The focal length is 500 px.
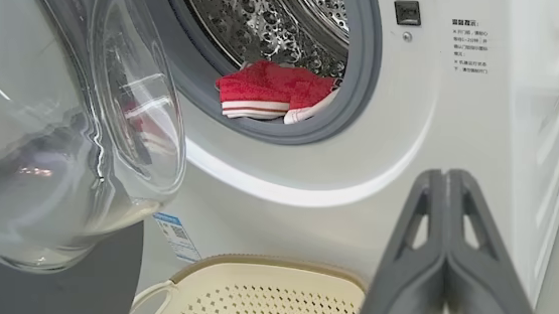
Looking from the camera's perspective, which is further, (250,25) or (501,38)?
(250,25)

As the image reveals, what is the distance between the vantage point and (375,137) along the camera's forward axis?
50.4 centimetres

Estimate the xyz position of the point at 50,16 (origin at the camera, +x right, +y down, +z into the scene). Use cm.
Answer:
(-14.6, -9.3, 38.7)

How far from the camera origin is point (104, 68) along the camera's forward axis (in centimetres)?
41.7

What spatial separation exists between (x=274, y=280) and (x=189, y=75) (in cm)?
27.2

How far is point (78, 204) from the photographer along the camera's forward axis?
1.253 feet

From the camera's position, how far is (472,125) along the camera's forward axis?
1.348 feet

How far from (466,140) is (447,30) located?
0.101 m

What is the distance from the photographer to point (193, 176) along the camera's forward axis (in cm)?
70.4

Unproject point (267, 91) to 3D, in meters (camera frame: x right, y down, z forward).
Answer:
(-0.012, -0.077, 0.610)

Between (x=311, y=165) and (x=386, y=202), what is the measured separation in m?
0.103

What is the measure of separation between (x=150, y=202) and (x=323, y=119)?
0.195 meters

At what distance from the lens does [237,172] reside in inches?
26.32

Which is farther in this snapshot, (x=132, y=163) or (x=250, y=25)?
(x=250, y=25)

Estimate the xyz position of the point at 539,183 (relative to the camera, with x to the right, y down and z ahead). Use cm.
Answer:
(28.1, 2.8, 50.3)

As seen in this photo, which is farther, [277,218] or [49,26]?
[277,218]

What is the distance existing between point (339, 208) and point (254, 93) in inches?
6.50

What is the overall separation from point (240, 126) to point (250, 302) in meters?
0.249

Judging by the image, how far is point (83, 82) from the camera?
0.397 metres

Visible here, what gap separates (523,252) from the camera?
1.598 feet

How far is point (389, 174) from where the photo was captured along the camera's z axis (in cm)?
50.9
